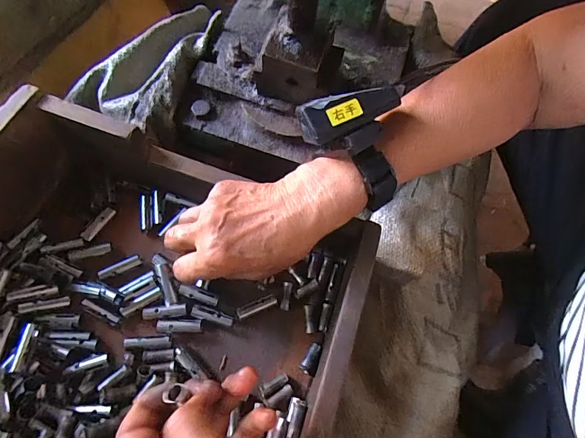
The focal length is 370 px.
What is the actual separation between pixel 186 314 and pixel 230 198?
11.6cm

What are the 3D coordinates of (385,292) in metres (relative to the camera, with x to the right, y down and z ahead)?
(0.090, 0.071, 0.361)

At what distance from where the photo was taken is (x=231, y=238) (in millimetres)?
272

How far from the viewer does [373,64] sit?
1.380ft

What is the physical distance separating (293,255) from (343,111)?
111 millimetres

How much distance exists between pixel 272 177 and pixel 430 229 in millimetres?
171

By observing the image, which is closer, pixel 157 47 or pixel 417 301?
pixel 417 301

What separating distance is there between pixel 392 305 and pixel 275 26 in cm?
27.5

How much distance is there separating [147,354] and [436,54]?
0.438 meters

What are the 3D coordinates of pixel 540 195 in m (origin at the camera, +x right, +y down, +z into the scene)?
(0.305, -0.029, 0.458)

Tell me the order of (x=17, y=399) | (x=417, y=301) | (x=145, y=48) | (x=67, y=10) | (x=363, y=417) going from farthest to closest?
1. (x=67, y=10)
2. (x=145, y=48)
3. (x=417, y=301)
4. (x=363, y=417)
5. (x=17, y=399)

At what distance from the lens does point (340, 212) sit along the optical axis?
282 mm

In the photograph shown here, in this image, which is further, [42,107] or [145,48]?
[145,48]

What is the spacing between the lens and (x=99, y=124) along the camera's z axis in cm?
31.9

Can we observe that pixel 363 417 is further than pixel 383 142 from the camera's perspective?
Yes

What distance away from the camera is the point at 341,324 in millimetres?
291

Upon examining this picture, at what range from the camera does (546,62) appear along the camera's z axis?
10.59 inches

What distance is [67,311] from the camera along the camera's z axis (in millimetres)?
320

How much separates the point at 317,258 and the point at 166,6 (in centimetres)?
55.1

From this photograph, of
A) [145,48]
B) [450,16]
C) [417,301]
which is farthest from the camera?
[450,16]

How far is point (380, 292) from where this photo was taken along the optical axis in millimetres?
363

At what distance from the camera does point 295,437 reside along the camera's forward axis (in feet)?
0.932

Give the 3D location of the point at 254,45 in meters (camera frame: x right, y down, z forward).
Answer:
(-0.041, -0.188, 0.404)
